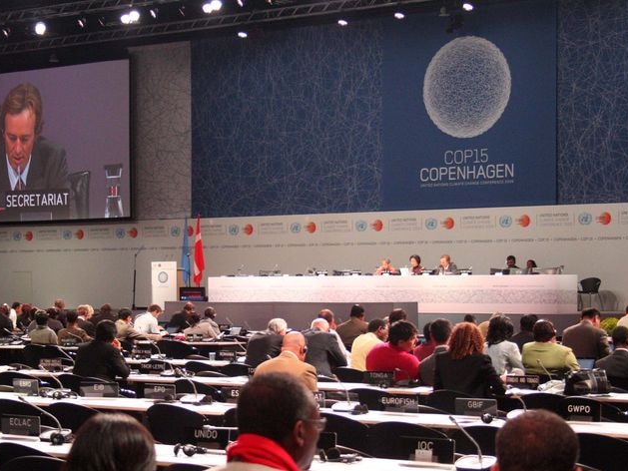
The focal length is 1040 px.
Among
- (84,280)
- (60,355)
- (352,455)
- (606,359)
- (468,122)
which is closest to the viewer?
(352,455)

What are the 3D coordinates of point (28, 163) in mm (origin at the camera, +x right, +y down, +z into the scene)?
(-6279, -1592, 22643)

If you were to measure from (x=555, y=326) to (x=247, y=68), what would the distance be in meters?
9.03

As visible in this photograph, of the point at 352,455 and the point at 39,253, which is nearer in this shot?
the point at 352,455

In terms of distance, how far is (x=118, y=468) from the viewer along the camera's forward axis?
221 centimetres

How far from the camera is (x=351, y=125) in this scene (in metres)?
20.4

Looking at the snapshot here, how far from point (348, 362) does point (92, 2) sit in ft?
40.0

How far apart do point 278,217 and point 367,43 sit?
3.89 meters

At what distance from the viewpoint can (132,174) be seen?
21759mm

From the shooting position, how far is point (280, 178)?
21.1m

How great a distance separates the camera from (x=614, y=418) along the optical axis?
6930mm

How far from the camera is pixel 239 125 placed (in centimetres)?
2154

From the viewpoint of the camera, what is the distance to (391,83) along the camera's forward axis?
20019mm

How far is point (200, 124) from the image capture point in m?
21.9

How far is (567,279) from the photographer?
16.1 m

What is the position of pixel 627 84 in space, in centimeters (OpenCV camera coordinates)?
(543, -262, 1815)

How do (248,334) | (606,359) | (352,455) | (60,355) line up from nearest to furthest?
(352,455) < (606,359) < (60,355) < (248,334)

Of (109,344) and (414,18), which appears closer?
(109,344)

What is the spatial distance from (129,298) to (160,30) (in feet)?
18.8

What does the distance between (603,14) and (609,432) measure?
14148mm

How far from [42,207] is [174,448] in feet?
60.0

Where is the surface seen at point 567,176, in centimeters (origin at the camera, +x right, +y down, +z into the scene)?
(448, -105, 1848)

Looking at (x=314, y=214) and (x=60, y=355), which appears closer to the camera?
(x=60, y=355)
